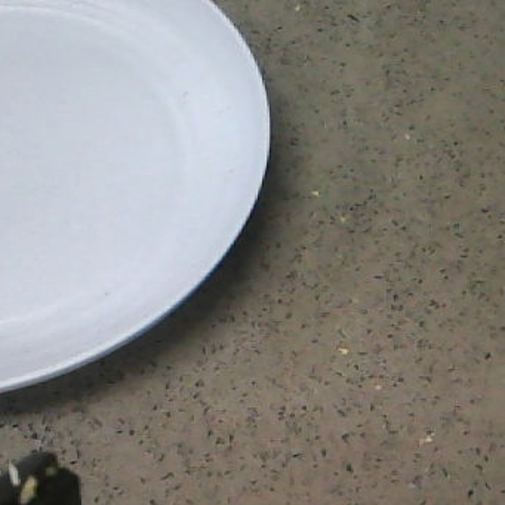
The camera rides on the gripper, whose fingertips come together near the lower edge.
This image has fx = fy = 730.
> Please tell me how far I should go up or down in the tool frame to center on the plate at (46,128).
Up 3.0 cm
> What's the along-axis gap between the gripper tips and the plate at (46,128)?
~21.8 cm
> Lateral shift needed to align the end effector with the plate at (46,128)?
Left 10.8 cm
